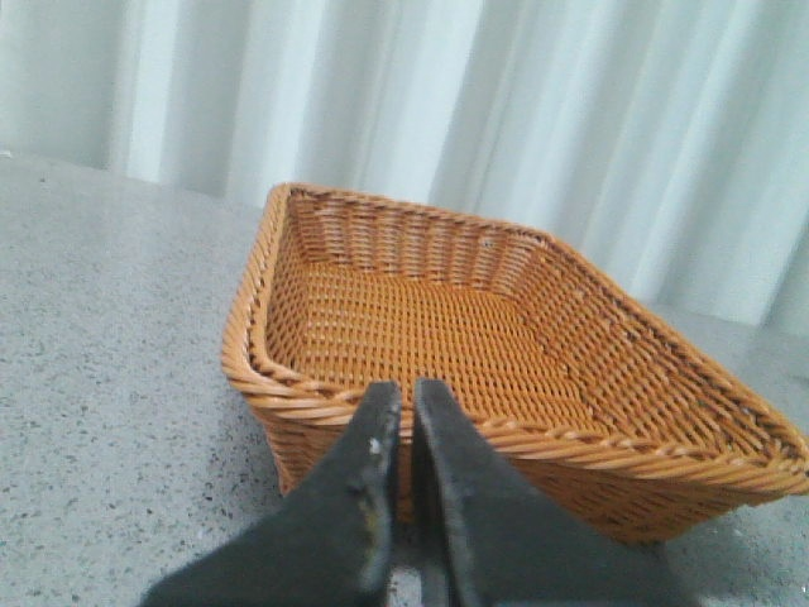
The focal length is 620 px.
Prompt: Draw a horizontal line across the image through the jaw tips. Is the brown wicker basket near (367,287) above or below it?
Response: In the image, the brown wicker basket near (367,287) is above the jaw tips.

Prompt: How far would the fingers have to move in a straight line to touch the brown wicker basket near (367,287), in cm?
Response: I estimate 34.6 centimetres.

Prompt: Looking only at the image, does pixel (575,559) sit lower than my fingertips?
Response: Yes.

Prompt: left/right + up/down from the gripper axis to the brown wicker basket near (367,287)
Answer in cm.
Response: Go 2.3 centimetres to the left and 9.6 centimetres down.

